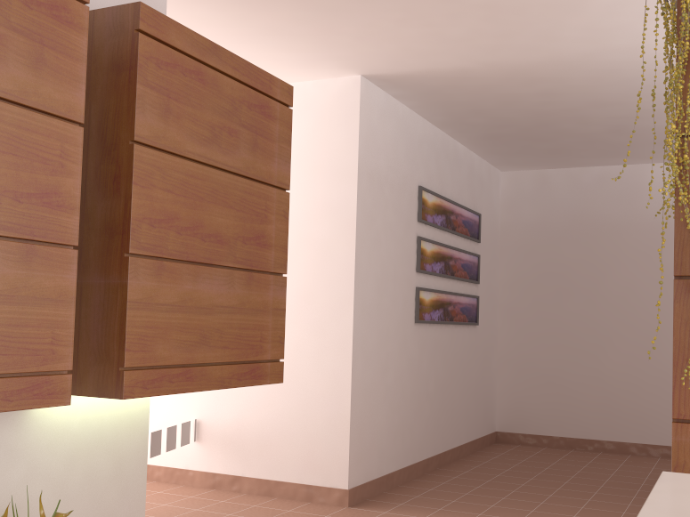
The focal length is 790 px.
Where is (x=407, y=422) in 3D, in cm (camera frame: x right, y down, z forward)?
(42, 110, 524)

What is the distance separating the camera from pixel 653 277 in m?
6.61

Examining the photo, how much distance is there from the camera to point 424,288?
5495 mm

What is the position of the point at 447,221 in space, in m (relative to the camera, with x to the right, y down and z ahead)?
(0.78, -0.28, 5.96)

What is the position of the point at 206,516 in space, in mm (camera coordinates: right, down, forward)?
(-736, 1369, 4177)

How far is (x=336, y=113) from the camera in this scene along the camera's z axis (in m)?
4.70

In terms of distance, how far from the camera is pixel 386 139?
498 centimetres

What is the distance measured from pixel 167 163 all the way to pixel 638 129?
411 centimetres

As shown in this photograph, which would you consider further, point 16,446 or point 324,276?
point 324,276

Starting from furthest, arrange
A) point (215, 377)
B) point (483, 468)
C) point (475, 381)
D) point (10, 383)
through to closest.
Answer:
point (475, 381)
point (483, 468)
point (215, 377)
point (10, 383)

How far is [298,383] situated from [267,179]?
1911 mm

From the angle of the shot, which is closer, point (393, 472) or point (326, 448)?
point (326, 448)

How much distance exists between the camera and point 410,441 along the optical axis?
5299 millimetres

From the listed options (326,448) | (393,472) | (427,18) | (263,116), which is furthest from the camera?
(393,472)

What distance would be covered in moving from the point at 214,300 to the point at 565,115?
341 centimetres

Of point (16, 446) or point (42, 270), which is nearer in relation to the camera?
point (42, 270)

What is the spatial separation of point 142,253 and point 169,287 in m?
0.16

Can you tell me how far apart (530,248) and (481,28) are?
358 cm

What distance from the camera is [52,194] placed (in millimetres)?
2134

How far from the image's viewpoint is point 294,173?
480 cm

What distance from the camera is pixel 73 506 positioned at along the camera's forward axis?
105 inches

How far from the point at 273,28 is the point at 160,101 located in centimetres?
161

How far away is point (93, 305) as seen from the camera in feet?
7.99
